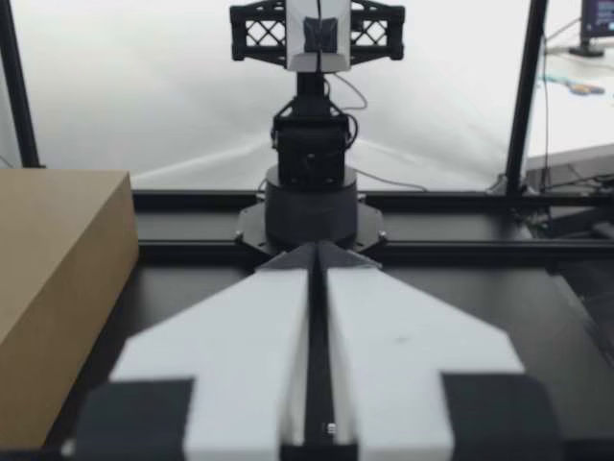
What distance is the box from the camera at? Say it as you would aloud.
fifty-four centimetres
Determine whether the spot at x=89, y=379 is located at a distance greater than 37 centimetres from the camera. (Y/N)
Y
